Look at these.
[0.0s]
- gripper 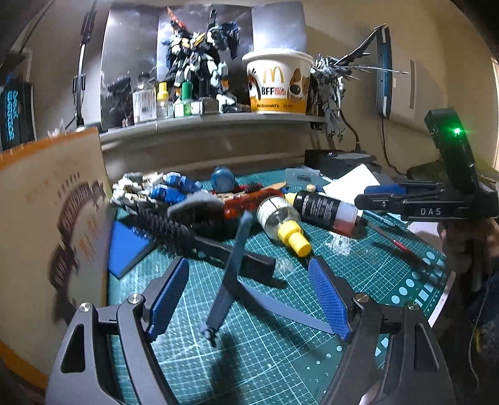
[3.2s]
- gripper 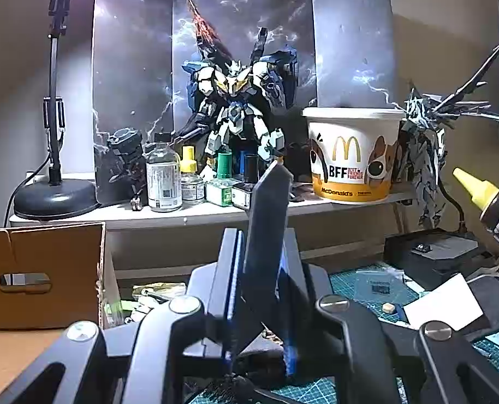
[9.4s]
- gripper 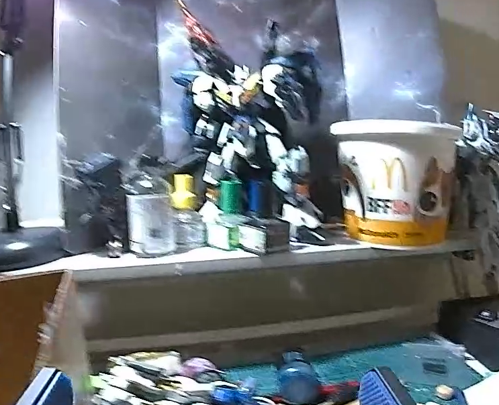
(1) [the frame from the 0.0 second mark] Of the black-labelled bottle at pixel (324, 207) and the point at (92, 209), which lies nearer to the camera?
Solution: The point at (92, 209)
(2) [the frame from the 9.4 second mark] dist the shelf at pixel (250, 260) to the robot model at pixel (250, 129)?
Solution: Approx. 15.2 cm
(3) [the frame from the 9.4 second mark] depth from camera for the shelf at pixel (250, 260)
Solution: Approx. 45.1 cm
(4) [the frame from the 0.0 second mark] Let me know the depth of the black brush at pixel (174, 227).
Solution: Approx. 20.2 cm
